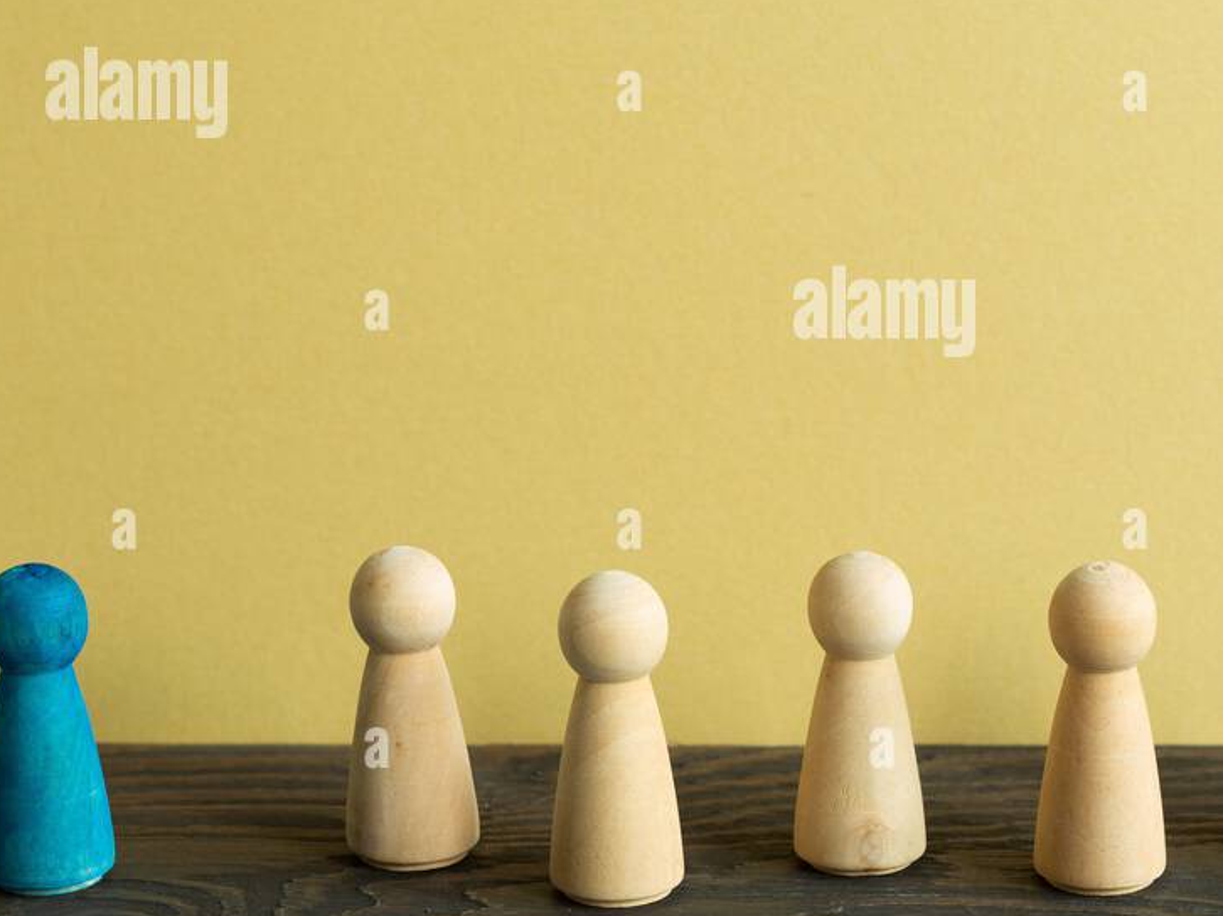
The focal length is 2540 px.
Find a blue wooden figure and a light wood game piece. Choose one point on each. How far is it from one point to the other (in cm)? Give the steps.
Blue wooden figure: pixel (42, 741), depth ≈ 42.1 cm
Light wood game piece: pixel (615, 753), depth ≈ 41.6 cm
Difference in the image plane ≈ 9.5 cm
Depth difference = 42.1 − 41.6 = 0.5 cm
Straight-line distance = √(difference in the image plane² + depth difference²) = √(9.5² + 0.5²) = 9.5 cm
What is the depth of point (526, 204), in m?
0.475
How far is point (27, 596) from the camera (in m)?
0.419
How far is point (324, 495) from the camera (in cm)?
48.2
